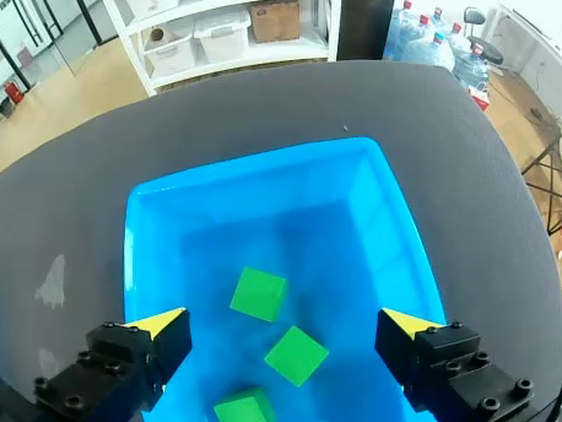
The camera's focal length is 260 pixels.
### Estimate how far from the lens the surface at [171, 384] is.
It's about 13.1 centimetres away.

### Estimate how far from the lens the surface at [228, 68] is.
It's about 127.3 centimetres away.

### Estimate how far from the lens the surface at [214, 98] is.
It's about 29.4 centimetres away.

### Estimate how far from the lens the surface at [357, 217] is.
It's about 20.0 centimetres away.

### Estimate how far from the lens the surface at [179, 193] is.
It's about 16.1 centimetres away.

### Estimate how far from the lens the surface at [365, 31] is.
It's about 118.5 centimetres away.

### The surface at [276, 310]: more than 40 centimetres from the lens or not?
no

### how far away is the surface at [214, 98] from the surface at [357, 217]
About 22.5 centimetres apart.

